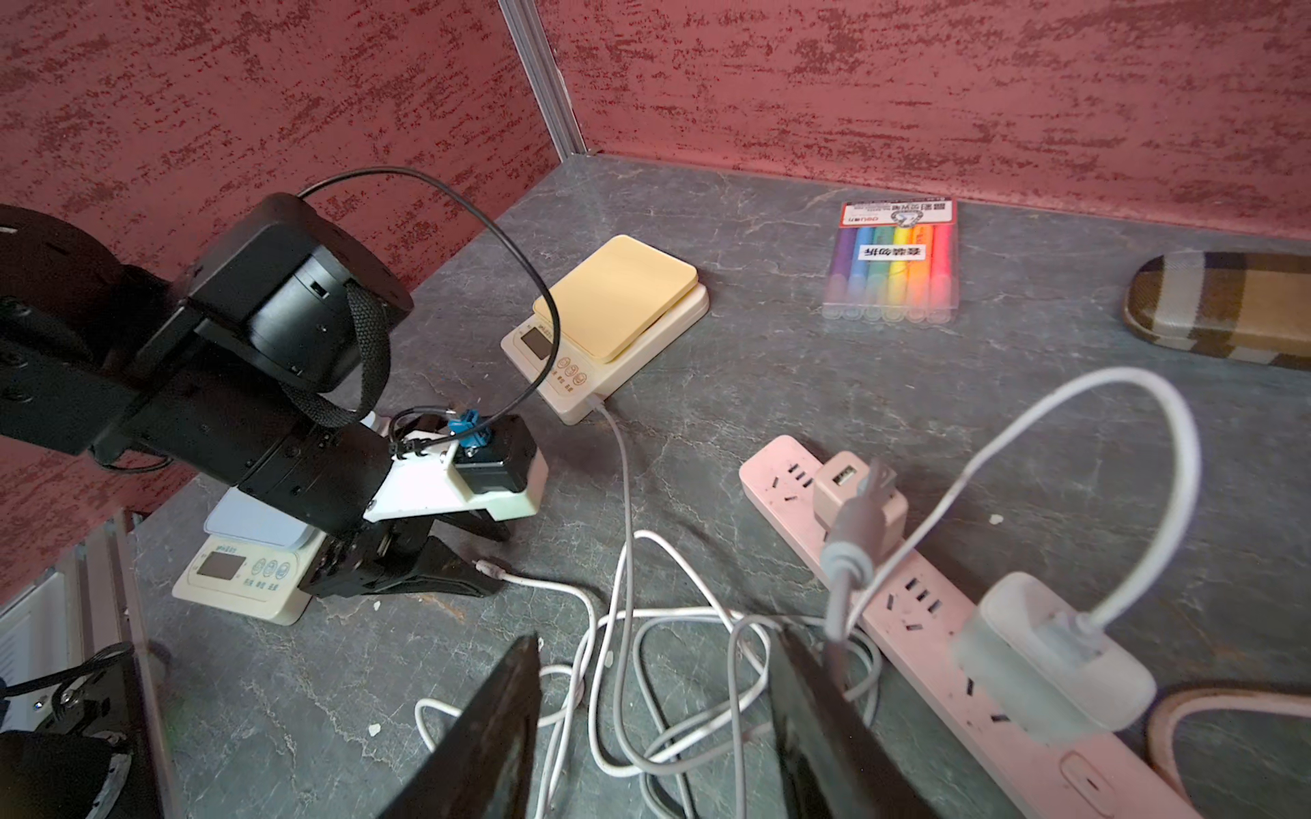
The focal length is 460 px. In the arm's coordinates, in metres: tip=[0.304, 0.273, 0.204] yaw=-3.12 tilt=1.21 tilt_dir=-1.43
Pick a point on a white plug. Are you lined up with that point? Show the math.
White plug: pixel (1072, 686)
Going straight down, the gripper lands at: (760, 768)
Offset right in the image ≈ 0.115 m
Offset up in the image ≈ 0.012 m
Image right, in the arm's axes = (cos(yaw), sin(yaw)) = (cos(-3.12), sin(-3.12)) = (-1.000, -0.022)
Image up, in the arm's axes = (-sin(yaw), cos(yaw)) = (0.022, -1.000)
Move = offset right * image right + offset up * image up = 0.115 * (-1.000, -0.022) + 0.012 * (0.022, -1.000) = (-0.115, -0.015) m
Target = tip + move = (0.304, 0.273) + (-0.115, -0.015) = (0.189, 0.258) m
Distance to move = sqrt((-0.115)^2 + (-0.015)^2) = 0.116 m
Lined up (within 0.02 m)? 0.116 >= 0.02, so no
